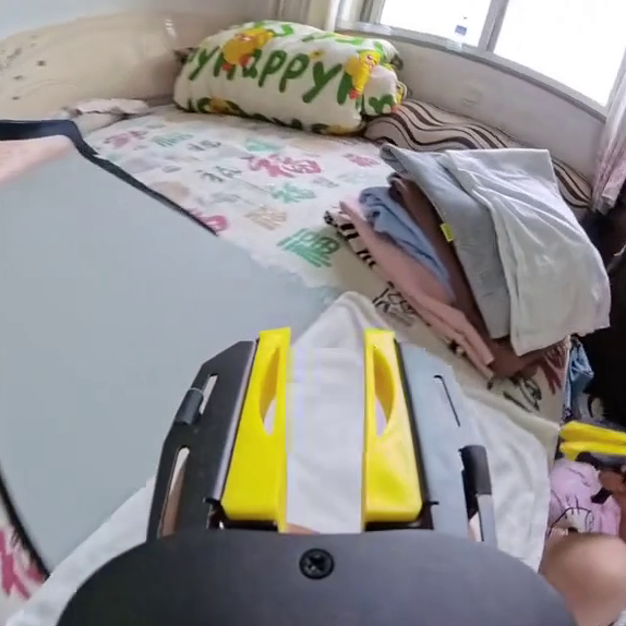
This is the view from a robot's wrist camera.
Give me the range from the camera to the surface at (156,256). Looks like 19.1in.
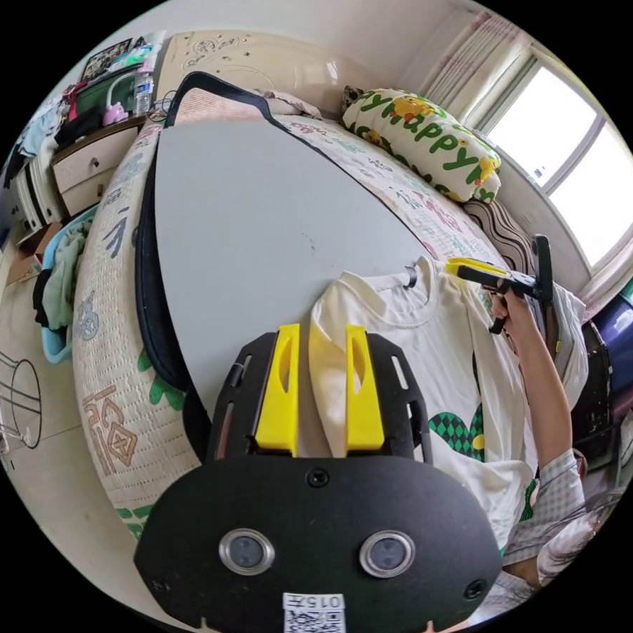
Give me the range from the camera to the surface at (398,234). Looks like 15.2in.
